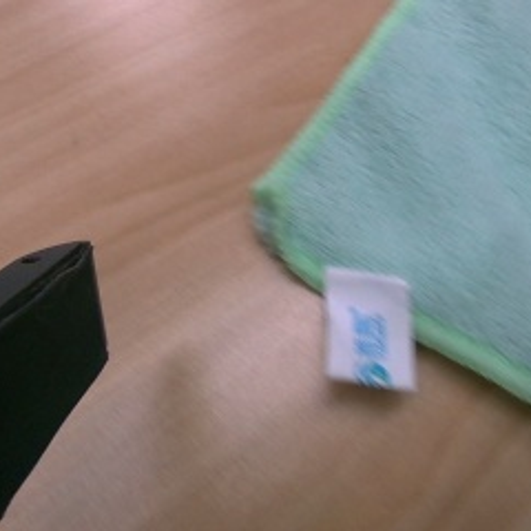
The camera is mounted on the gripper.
the small white tag at pixel [370, 359] broader than 4.5cm
1. Yes
2. No

2

how long is the small white tag at pixel [370, 359]
1. 3cm
2. 6cm

1

Where along the depth axis is the small white tag at pixel [370, 359], counting from the camera?
1. 6cm
2. 3cm
3. 12cm

3

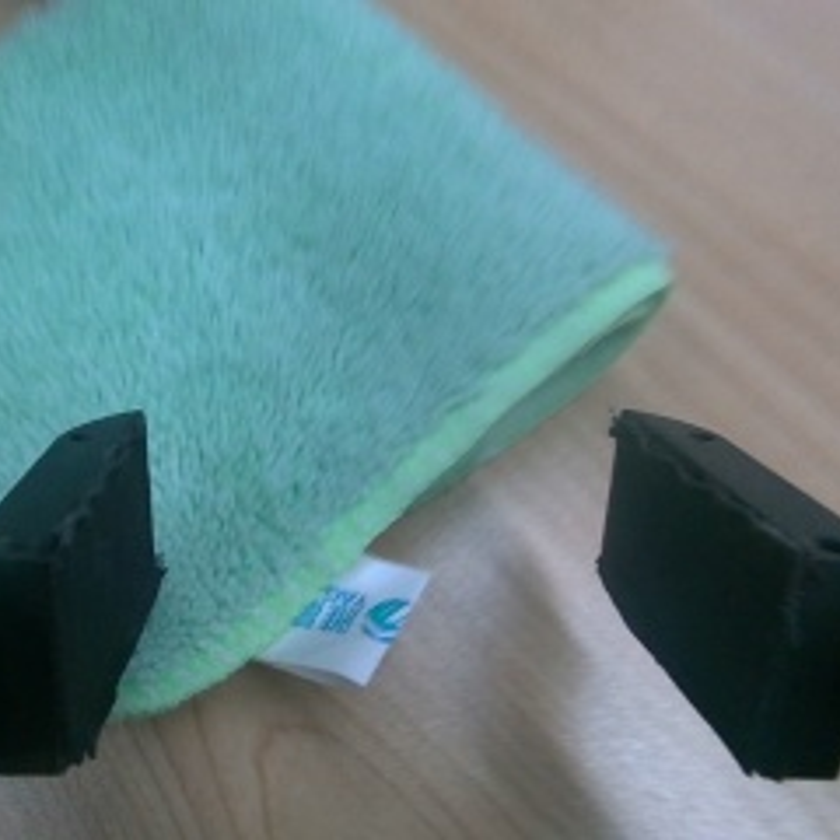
Where along the depth axis is the towel at pixel [215, 222], counting from the camera?
1. 14cm
2. 24cm

1

